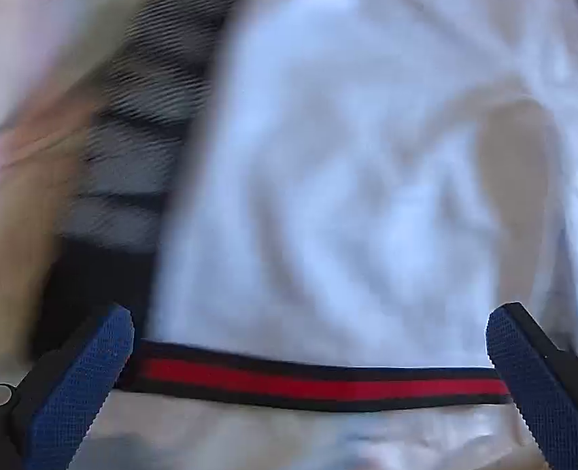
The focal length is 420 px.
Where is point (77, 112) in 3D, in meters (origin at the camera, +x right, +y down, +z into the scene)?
(-0.106, -0.057, 0.182)

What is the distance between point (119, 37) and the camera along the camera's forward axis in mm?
192

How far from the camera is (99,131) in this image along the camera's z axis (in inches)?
6.97

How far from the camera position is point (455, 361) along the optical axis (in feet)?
0.81

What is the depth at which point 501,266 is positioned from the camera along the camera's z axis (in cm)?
27.9

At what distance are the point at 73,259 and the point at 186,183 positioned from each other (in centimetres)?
6.4

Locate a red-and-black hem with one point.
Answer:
(315, 375)

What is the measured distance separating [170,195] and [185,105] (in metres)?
0.04

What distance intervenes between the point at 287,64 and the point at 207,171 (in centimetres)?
8.0

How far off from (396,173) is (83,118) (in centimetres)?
18.0

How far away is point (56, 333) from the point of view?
0.16 metres

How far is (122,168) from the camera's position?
0.18 m

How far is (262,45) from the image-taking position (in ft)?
0.70

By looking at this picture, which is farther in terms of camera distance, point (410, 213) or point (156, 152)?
point (410, 213)

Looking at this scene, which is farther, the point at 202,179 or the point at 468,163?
the point at 468,163

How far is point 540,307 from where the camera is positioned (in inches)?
11.78

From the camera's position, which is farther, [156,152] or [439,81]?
[439,81]

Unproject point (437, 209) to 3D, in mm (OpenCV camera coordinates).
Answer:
(96, -15, 259)
